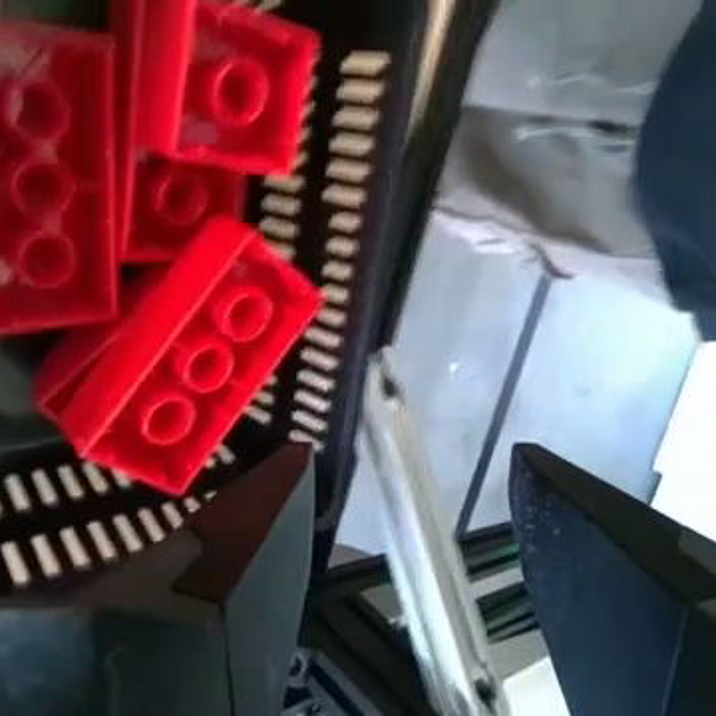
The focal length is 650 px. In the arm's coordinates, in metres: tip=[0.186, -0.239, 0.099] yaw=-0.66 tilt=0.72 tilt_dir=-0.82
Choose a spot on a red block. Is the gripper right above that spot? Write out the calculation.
Red block: at (22, 76)
Spot straight below the gripper: (228, 354)
Gap right in the picture ≈ -0.031 m
Gap up in the picture ≈ 0.062 m
Picture right, in the arm's axes = (cos(yaw), sin(yaw)) = (cos(-0.66), sin(-0.66)) = (0.790, -0.613)
Picture up, in the arm's axes = (-sin(yaw), cos(yaw)) = (0.613, 0.790)
Move = gap right × picture right + gap up × picture up = -0.031 × (0.790, -0.613) + 0.062 × (0.613, 0.790) = (0.014, 0.068) m
Goal = tip + move = (0.186, -0.239) + (0.014, 0.068) = (0.200, -0.171) m
Length of the move = √(0.014² + 0.068²) = 0.069 m
Lined up (within 0.02 m)? 0.069 ≥ 0.02, so no
